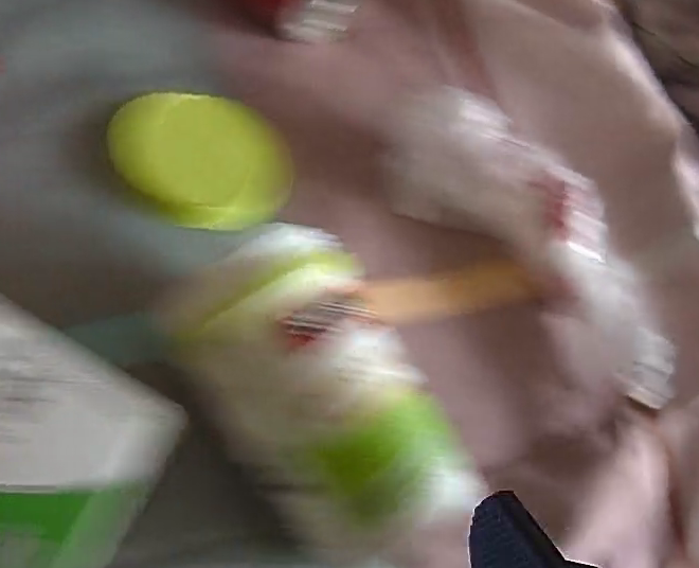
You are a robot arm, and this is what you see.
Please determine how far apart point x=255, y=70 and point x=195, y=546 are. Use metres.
Approx. 0.192 m.
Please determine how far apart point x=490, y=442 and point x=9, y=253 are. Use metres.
Approx. 0.177 m.
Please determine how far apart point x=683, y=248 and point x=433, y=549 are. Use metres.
Approx. 0.220 m.
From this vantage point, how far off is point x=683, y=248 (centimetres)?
Approx. 31.8 cm.
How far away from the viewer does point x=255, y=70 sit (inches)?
Approx. 10.5 in.
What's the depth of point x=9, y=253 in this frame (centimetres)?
Approx. 17.9 cm.
